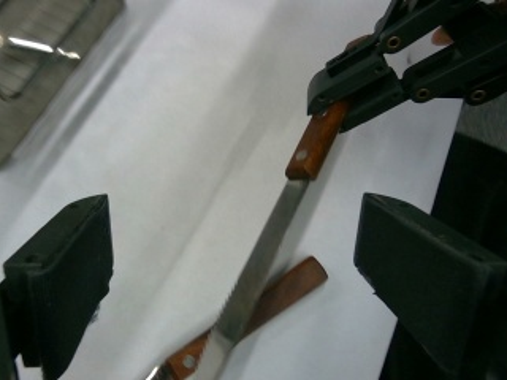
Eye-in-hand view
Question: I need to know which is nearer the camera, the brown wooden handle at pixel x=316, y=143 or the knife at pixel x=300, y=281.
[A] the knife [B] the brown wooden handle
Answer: B

